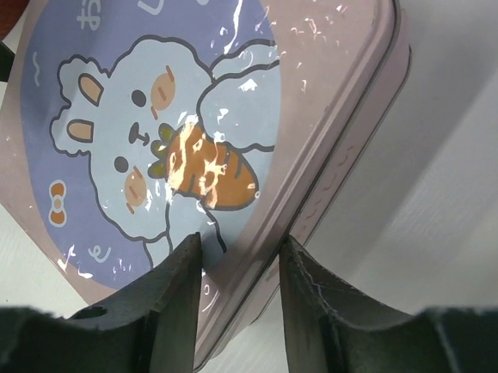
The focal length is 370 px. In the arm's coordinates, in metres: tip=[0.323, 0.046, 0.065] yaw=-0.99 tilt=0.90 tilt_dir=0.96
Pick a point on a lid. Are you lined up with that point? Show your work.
Lid: pixel (183, 94)
Spot straight below the gripper: (240, 241)
Error right in the image ~ -0.024 m
Error up in the image ~ 0.060 m
Image right, in the arm's axes = (cos(yaw), sin(yaw)) = (cos(-0.99), sin(-0.99)) = (0.549, -0.836)
Image up, in the arm's axes = (-sin(yaw), cos(yaw)) = (0.836, 0.549)
Move = error right * image right + error up * image up = -0.024 * (0.549, -0.836) + 0.060 * (0.836, 0.549) = (0.037, 0.053) m
New position = tip + move = (0.323, 0.046) + (0.037, 0.053) = (0.360, 0.099) m
Distance to move = sqrt(0.037**2 + 0.053**2) = 0.065 m
Lined up (within 0.02 m)? 0.065 >= 0.02, so no
